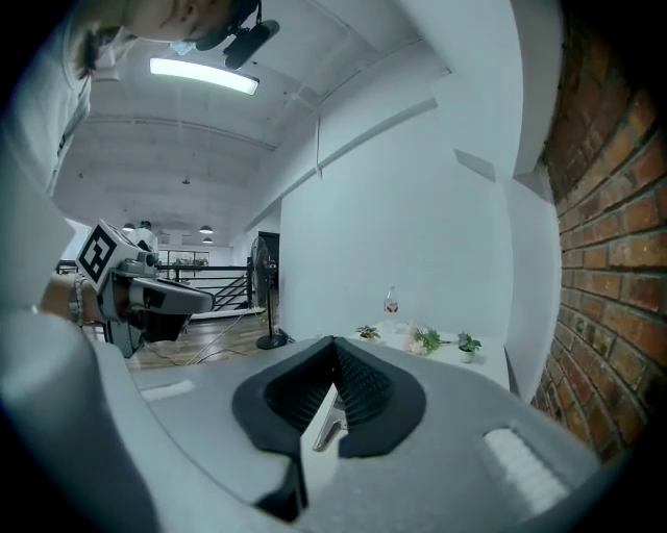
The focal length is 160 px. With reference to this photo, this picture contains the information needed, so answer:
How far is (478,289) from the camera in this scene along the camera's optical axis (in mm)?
578

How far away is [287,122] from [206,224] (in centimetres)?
386.6

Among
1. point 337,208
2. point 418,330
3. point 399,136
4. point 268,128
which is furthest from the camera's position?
point 268,128

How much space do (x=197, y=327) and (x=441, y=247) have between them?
11.460 ft

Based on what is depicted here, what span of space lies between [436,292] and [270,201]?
9.157 ft

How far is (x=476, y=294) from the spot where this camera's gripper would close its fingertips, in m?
0.83

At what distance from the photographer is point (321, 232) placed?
153.1 cm

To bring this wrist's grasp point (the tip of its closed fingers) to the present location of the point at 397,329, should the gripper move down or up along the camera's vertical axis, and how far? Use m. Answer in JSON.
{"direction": "down", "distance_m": 0.273}

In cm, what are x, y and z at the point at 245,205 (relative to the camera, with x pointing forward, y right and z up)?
(441.9, -276.1, 173.7)

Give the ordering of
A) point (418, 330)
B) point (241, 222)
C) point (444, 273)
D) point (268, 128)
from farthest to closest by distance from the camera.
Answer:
point (241, 222) → point (268, 128) → point (444, 273) → point (418, 330)

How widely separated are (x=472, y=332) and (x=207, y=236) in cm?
604.8

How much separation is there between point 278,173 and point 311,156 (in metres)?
1.06

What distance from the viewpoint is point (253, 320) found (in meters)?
2.84

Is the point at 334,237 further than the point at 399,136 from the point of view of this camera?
Yes

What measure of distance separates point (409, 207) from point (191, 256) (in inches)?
230.83

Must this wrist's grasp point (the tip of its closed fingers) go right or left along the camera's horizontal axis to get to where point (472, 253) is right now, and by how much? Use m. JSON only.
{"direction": "right", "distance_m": 0.666}

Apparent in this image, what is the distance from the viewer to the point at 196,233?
397.1 cm

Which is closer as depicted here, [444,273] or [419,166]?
[444,273]

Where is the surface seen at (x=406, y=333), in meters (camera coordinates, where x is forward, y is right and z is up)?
(0.540, 0.277, -0.276)

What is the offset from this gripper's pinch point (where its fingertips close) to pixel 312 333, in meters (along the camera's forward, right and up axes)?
(1.506, -0.230, -0.731)

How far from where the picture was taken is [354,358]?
80 millimetres

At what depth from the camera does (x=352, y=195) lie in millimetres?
1224

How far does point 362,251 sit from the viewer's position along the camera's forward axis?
1.14m

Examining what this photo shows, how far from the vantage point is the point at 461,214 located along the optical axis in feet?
2.14

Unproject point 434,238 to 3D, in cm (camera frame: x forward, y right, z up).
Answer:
(76.2, 53.5, 11.9)

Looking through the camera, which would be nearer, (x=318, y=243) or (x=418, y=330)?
(x=418, y=330)

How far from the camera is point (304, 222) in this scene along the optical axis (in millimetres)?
1791
